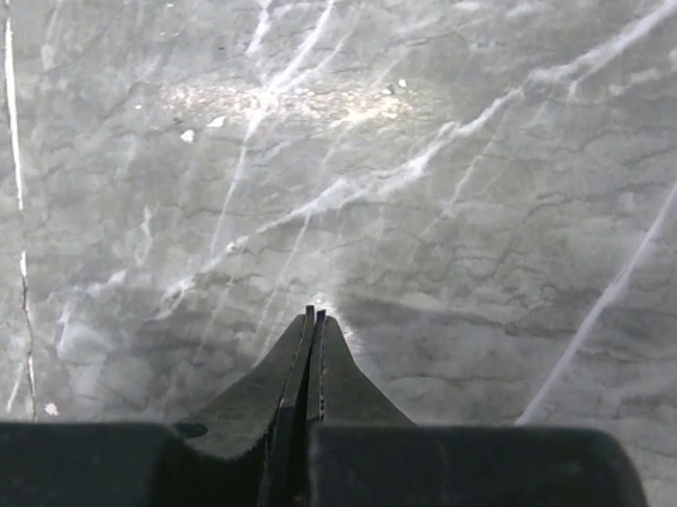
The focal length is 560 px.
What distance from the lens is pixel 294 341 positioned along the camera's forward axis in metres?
0.122

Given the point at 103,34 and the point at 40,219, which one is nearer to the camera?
the point at 103,34

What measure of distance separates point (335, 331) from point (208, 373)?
0.070 m

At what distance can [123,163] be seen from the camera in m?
0.177

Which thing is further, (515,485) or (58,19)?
(58,19)

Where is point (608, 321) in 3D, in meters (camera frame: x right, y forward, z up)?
(0.069, 0.141, -0.017)

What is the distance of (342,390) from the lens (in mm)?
93

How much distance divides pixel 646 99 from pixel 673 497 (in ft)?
0.336

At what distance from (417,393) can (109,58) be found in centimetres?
13.9

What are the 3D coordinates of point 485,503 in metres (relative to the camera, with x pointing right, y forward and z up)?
(0.008, 0.031, -0.014)

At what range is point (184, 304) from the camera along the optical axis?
0.180 meters

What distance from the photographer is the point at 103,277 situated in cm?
18.9

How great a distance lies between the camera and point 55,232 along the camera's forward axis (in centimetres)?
19.1

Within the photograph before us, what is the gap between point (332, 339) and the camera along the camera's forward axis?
12.4 cm

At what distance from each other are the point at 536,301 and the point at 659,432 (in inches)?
1.81

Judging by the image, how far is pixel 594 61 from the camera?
13.1 cm

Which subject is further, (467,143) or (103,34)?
(103,34)

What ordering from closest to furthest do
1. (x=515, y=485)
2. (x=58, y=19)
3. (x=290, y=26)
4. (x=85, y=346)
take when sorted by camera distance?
(x=515, y=485) → (x=290, y=26) → (x=58, y=19) → (x=85, y=346)

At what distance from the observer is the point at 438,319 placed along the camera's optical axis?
0.508 ft

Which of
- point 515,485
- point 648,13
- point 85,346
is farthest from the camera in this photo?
point 85,346

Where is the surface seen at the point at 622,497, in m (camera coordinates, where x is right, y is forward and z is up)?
(0.016, 0.031, -0.014)

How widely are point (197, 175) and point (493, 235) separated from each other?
0.089 m

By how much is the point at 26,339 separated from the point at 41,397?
23mm
